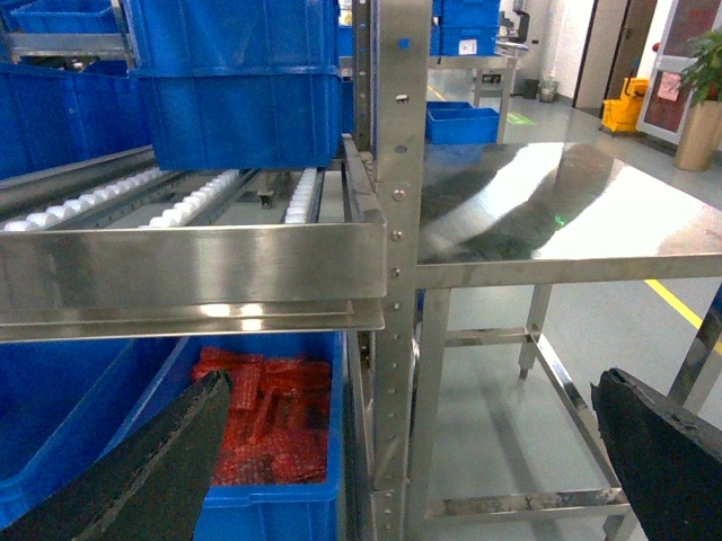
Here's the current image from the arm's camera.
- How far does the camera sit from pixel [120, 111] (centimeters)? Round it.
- Roughly 95cm.
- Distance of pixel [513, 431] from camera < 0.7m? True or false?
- false
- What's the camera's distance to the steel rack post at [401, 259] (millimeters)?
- 531mm or so.
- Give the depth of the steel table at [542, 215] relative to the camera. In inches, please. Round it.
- 29in.
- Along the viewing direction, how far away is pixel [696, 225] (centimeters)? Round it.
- Depth: 71cm.
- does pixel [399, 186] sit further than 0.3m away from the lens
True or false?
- true
